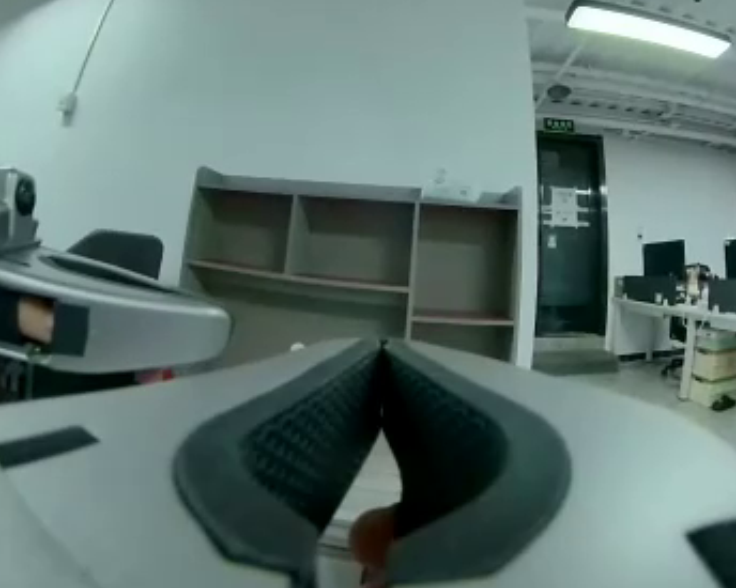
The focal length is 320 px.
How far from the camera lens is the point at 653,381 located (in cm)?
253.0

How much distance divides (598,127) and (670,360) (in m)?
2.77

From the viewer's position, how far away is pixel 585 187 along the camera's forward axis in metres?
3.11

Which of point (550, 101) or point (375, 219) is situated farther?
point (550, 101)

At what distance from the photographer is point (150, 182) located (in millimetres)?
985

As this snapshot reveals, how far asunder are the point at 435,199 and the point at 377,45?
57.4 cm

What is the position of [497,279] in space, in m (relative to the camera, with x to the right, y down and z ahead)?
(0.351, -0.029, 0.853)

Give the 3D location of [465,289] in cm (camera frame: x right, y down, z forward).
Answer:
(26.3, -0.5, 87.0)

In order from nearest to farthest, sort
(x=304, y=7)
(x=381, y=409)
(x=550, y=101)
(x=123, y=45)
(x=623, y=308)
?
(x=381, y=409)
(x=304, y=7)
(x=123, y=45)
(x=550, y=101)
(x=623, y=308)

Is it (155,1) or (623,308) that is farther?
(623,308)

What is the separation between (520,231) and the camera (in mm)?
713

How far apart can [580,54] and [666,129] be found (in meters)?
1.81

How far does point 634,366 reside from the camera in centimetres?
296.4

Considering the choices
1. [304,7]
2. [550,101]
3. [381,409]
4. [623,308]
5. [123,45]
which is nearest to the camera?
[381,409]

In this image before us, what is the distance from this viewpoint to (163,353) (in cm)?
12.4

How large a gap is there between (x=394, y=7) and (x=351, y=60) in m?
0.26

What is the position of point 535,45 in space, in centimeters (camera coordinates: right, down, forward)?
(132.3, -183.7, 179.0)

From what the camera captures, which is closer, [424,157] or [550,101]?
[424,157]

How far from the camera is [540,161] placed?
10.412 ft

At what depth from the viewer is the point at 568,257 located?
128.76 inches

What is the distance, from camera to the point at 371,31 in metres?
0.81

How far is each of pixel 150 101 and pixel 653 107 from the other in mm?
4380

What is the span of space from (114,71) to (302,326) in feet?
4.45
